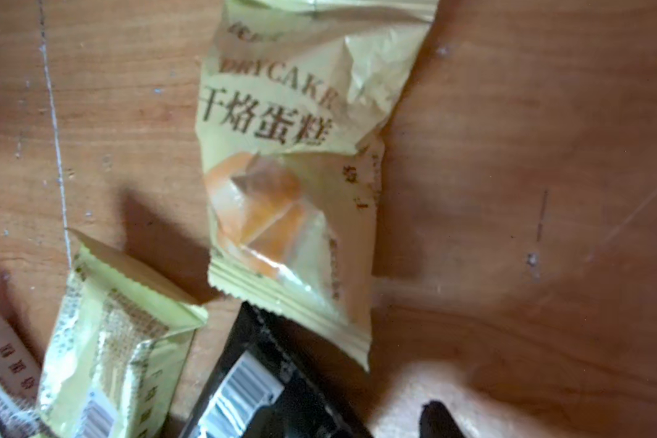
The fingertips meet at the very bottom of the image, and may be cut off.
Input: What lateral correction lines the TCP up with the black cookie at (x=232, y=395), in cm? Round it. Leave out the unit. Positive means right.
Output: -3
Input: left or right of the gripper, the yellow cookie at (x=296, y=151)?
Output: left
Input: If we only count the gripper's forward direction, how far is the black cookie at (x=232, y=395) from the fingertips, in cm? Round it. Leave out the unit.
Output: 2
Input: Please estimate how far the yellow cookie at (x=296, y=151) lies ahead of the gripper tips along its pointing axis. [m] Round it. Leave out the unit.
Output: 0.02
